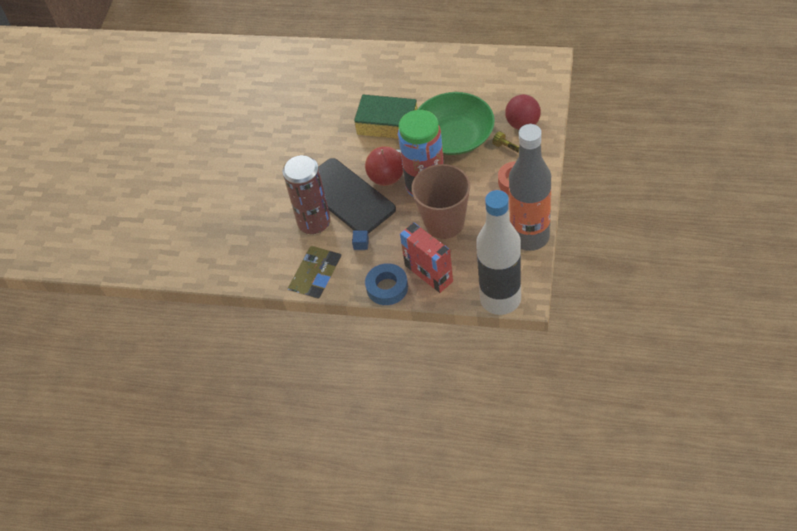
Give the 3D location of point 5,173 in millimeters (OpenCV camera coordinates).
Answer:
(-659, -154, 1858)

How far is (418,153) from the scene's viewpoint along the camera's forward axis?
64.74 inches

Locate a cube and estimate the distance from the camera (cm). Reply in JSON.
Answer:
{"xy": [360, 240], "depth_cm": 167.9}

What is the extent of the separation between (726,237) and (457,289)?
1347 mm

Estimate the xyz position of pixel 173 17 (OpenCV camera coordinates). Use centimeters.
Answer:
(-69.9, -76.8, 343.7)

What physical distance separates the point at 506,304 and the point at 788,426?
1.17 meters

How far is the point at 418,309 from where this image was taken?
1623 millimetres

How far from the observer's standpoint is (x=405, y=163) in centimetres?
168.1

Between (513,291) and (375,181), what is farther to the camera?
(375,181)

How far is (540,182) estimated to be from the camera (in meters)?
1.55

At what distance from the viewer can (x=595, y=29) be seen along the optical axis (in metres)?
3.23

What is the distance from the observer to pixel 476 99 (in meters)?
1.81

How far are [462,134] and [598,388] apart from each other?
3.180 feet

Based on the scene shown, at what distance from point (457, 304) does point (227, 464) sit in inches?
43.54

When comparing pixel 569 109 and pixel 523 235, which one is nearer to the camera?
pixel 523 235

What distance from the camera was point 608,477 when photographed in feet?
7.97

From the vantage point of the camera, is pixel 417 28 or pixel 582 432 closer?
pixel 582 432

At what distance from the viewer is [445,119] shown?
182.8 centimetres
